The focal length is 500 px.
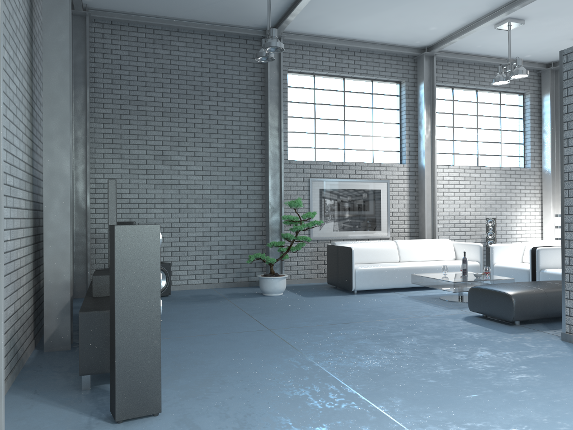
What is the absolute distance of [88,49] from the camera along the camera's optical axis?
678 cm

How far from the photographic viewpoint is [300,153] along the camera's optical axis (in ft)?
27.3

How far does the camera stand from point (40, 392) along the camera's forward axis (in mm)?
3099

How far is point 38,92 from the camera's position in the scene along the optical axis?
14.9ft

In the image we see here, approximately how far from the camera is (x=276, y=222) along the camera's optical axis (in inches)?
305

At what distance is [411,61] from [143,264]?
744 centimetres

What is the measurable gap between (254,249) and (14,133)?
4758 millimetres

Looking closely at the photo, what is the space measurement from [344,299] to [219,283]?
214cm

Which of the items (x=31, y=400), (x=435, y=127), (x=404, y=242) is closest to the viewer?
(x=31, y=400)

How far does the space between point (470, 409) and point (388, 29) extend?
6386 millimetres

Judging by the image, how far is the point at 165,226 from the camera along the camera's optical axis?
7.39 metres

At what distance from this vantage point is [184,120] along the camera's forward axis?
24.6ft

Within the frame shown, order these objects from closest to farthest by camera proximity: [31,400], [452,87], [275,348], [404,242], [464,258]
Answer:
1. [31,400]
2. [275,348]
3. [464,258]
4. [404,242]
5. [452,87]

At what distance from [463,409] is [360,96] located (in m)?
6.71

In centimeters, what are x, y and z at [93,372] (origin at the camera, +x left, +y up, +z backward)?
(121, -99, -312)

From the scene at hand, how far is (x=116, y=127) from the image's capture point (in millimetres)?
7182

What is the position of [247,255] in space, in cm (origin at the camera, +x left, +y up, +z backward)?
(61, -64, -780)

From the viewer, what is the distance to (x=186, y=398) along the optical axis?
2966 millimetres

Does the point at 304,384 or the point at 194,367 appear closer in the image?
the point at 304,384

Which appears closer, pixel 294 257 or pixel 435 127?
pixel 294 257

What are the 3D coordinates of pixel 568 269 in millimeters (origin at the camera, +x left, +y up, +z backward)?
(-2402, -459, -4222)

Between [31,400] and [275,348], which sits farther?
[275,348]

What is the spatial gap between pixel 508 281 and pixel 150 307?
16.2ft
